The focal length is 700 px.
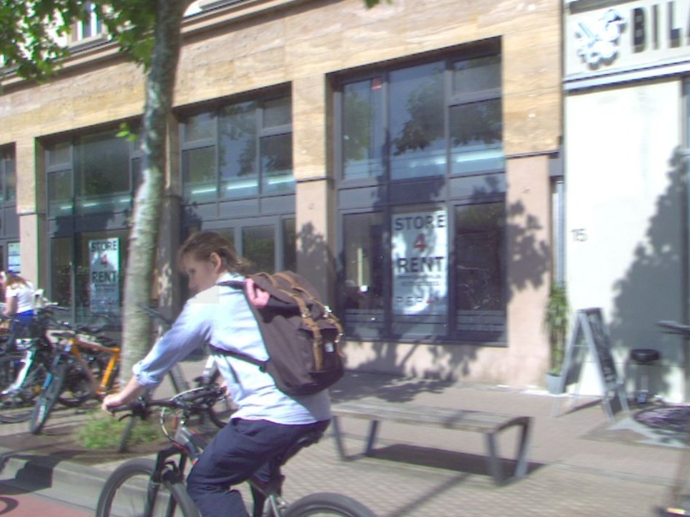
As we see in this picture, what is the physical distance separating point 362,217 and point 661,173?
17.0 ft

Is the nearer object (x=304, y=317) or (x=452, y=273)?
(x=304, y=317)

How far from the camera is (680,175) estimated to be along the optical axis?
7868mm

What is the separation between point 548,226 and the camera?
9.04 metres

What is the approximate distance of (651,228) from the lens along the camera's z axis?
8.06 metres

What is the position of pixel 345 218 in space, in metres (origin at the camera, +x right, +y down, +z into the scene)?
(0.05, -0.61, 11.49)

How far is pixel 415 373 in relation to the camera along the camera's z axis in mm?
10347

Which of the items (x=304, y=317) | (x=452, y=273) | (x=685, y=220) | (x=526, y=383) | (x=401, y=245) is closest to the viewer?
(x=304, y=317)

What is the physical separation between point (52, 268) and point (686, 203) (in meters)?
13.8

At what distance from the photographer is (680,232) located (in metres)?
7.85

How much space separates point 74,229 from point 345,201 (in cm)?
753

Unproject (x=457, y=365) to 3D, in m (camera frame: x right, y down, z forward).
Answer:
(1.64, 1.50, 9.97)

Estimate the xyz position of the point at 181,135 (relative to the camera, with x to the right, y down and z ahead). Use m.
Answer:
(-3.03, -2.24, 14.01)

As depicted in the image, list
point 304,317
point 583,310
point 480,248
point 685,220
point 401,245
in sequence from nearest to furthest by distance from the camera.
point 304,317
point 685,220
point 583,310
point 401,245
point 480,248

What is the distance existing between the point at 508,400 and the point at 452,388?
1.13 metres

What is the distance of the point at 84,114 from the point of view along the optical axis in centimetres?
1566

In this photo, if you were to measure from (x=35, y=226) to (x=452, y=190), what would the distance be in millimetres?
10764

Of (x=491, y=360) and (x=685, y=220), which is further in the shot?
(x=491, y=360)

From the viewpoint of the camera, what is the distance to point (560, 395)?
8.69m

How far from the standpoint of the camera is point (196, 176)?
14408mm

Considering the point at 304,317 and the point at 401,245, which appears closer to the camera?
the point at 304,317

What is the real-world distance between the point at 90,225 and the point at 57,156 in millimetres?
2144

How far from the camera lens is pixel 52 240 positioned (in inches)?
665
